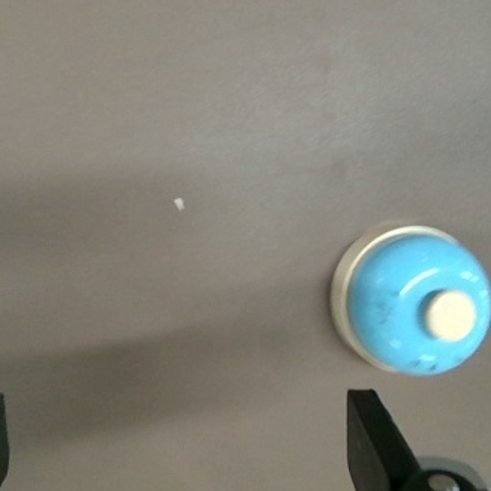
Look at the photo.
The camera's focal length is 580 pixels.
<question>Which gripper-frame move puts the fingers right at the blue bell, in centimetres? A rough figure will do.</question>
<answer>Right: 9 cm; up: 1 cm; forward: 6 cm</answer>
